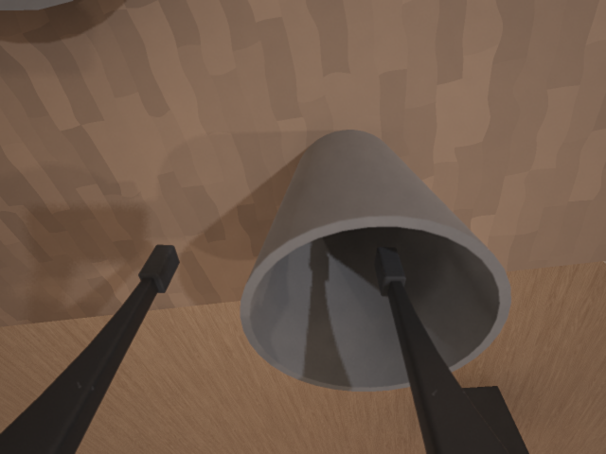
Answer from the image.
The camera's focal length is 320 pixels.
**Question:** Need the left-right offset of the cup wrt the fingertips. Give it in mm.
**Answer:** 25 to the right

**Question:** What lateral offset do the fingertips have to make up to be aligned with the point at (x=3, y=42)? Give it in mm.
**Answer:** 127 to the left

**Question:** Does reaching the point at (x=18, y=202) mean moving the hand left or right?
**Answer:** left

